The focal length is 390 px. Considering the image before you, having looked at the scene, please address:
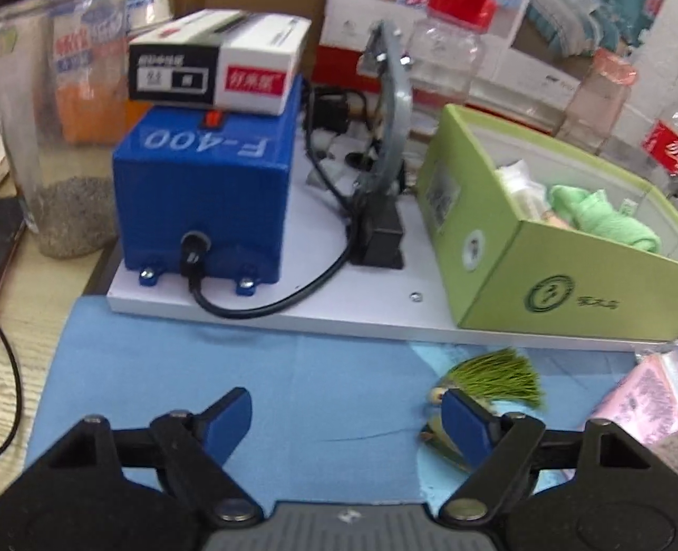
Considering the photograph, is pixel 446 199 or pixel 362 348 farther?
pixel 446 199

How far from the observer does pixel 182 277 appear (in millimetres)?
224

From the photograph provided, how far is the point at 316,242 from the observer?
272 mm

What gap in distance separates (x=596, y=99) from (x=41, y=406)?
51.4cm

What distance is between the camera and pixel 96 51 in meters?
0.170

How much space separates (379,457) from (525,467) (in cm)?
13.2

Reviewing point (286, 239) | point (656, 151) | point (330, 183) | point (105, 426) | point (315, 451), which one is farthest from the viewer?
point (656, 151)

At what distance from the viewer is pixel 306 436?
190mm

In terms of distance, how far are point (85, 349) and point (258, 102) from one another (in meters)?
0.176

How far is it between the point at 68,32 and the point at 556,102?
521mm

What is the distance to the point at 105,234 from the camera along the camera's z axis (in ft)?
0.823

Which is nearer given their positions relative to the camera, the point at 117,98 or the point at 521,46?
the point at 117,98

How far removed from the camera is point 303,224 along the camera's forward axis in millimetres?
282

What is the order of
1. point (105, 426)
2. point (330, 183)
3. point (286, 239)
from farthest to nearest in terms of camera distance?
point (330, 183) > point (286, 239) > point (105, 426)

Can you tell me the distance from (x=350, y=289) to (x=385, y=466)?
4.34 inches

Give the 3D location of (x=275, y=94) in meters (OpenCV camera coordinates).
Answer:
(-0.037, -0.105, 0.208)

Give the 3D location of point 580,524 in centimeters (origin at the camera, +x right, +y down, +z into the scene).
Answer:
(4.0, 4.1, 4.6)

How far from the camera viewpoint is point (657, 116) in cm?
42.8

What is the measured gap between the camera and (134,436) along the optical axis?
0.279 ft

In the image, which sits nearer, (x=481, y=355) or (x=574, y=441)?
(x=574, y=441)

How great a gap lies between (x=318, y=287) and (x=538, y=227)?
13.2 centimetres

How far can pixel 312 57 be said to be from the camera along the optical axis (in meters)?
0.395

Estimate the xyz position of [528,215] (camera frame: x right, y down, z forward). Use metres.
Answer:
(0.113, -0.037, 0.215)
